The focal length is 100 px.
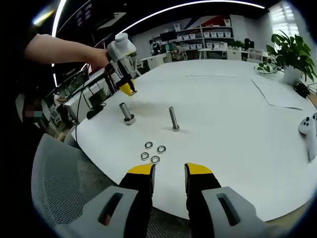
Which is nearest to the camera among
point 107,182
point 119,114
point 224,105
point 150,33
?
point 107,182

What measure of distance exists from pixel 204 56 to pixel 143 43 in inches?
136.22

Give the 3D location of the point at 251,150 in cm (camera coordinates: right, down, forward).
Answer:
(16.7, 6.2, 14.7)

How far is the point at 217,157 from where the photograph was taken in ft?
0.544

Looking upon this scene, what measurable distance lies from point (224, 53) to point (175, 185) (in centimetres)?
500.6

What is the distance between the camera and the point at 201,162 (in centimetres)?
16.7

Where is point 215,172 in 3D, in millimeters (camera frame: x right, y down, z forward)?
(82, 90, 144)

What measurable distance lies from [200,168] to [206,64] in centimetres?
83.4

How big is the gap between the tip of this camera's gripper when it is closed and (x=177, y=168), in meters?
0.055

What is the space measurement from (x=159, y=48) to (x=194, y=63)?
13.885 ft

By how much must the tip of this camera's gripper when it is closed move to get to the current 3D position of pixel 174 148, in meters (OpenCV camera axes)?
(0.007, 0.006, 0.078)

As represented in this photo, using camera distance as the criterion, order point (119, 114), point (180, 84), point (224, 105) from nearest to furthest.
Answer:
1. point (224, 105)
2. point (119, 114)
3. point (180, 84)

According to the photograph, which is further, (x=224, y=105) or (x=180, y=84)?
(x=180, y=84)

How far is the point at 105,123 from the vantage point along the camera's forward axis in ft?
1.202

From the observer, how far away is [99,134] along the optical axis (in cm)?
31.2

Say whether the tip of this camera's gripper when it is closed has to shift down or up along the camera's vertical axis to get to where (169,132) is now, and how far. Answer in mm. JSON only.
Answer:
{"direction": "up", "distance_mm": 23}

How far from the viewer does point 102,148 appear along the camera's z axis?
25.3 cm

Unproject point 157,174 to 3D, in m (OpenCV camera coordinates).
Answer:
(-0.015, 0.100, 0.170)

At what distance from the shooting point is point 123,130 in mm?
296

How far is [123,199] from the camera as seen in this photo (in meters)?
0.047

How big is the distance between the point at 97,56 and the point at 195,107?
33.9 centimetres

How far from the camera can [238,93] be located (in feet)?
0.997

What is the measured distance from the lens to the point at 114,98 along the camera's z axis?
57.9cm

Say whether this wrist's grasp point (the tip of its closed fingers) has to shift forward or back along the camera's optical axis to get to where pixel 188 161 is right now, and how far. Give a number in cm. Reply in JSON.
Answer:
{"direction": "forward", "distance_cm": 4.9}

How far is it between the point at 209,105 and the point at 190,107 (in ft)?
0.188

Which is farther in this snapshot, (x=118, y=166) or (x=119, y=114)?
(x=119, y=114)

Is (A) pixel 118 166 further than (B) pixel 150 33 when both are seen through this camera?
No
